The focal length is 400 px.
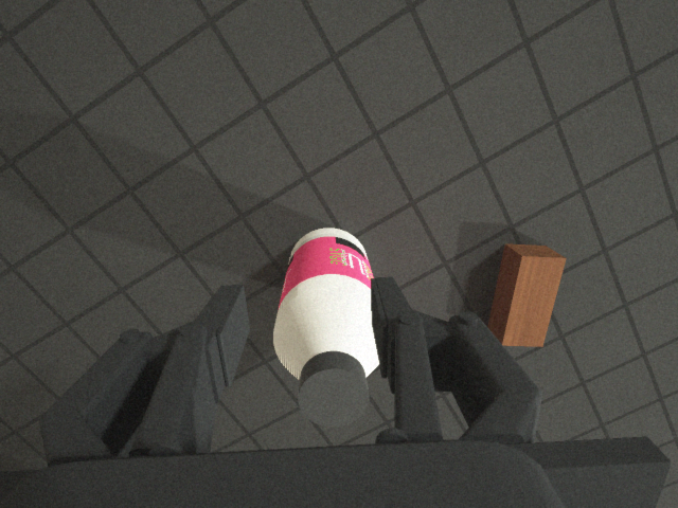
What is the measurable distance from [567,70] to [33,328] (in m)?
0.447

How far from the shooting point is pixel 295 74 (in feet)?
0.871

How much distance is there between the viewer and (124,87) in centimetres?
26.4

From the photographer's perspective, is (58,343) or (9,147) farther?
(58,343)

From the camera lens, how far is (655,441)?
1.274 feet

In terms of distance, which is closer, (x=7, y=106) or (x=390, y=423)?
(x=7, y=106)

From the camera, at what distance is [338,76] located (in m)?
0.267

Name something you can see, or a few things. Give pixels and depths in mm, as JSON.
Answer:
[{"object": "bottle", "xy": [327, 326], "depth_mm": 186}, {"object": "block", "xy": [525, 294], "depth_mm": 296}]

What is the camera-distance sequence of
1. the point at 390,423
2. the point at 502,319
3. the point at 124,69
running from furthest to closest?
the point at 390,423
the point at 502,319
the point at 124,69

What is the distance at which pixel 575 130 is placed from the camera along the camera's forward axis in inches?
11.22

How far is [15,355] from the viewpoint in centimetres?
32.9

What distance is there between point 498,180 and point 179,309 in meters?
0.268

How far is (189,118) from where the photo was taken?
0.272m

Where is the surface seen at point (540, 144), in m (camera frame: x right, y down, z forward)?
(0.146, -0.079, 0.287)

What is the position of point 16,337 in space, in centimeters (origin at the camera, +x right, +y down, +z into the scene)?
(-26.3, 6.8, 32.3)

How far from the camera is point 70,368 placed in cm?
33.5

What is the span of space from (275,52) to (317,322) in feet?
0.599

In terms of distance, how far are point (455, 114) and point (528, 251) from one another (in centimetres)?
11.5
